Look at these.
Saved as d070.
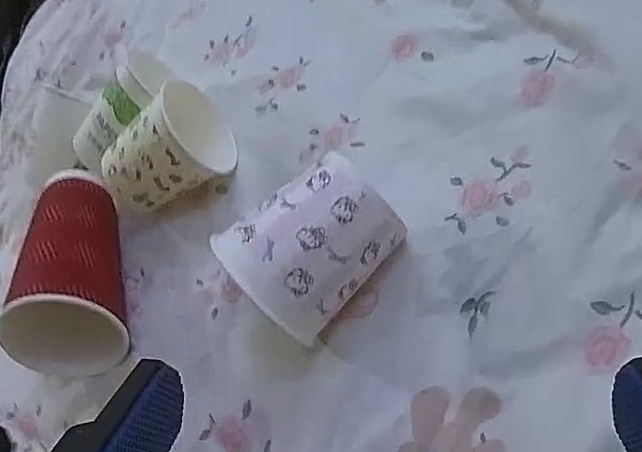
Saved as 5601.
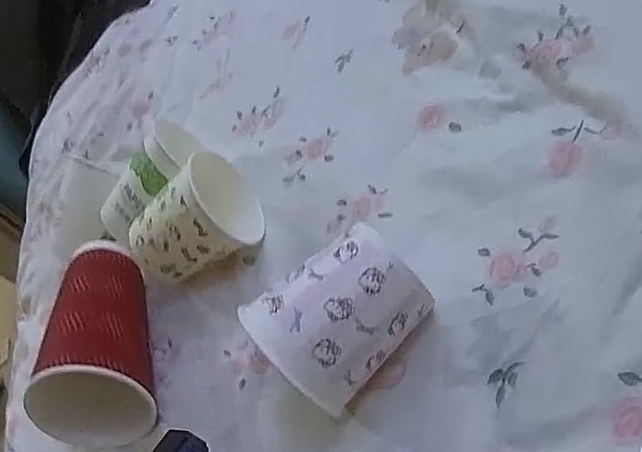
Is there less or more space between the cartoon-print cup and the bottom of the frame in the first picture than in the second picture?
more
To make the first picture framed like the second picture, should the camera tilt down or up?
up
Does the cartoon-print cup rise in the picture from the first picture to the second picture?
no
